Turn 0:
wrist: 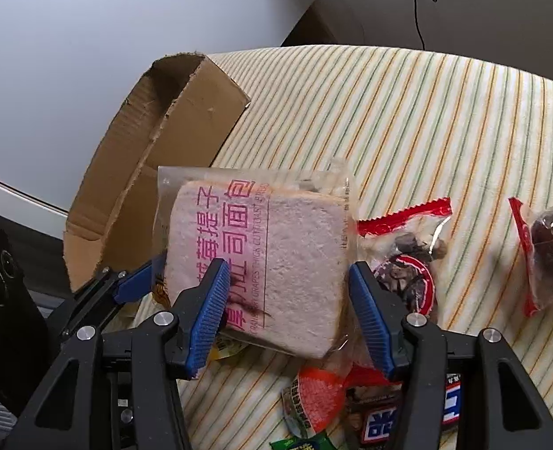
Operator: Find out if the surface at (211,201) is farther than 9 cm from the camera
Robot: yep
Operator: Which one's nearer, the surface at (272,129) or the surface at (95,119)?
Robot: surface at (272,129)
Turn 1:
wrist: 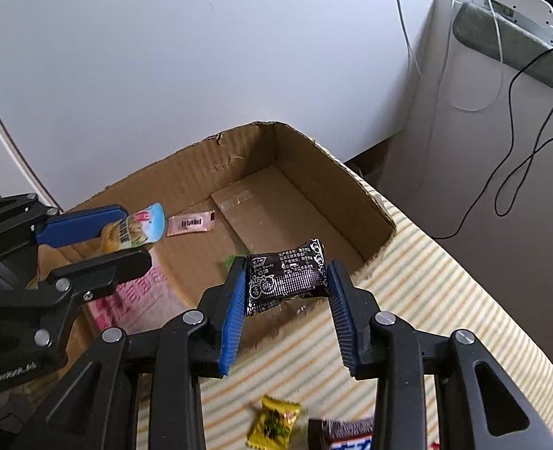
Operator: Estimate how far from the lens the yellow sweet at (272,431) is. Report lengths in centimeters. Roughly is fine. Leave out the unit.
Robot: 15
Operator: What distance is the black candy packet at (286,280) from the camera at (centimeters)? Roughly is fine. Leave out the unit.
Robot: 12
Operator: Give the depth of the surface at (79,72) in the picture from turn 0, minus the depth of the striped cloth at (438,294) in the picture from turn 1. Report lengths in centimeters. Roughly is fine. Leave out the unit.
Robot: 5
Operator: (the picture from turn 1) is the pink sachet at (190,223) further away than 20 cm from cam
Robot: yep
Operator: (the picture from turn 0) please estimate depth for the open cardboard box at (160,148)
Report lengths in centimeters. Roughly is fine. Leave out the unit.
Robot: 19
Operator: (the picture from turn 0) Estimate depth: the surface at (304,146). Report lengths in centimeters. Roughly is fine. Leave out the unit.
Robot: 18
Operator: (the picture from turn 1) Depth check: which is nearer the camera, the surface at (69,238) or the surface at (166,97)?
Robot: surface at (69,238)
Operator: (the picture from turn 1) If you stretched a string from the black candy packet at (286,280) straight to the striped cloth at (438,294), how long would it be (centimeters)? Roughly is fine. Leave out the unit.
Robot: 17
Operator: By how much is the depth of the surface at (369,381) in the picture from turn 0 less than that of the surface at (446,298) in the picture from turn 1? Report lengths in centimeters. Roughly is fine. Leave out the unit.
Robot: 10
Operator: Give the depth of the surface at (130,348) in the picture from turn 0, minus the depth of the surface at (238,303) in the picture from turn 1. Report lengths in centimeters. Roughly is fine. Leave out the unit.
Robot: -3
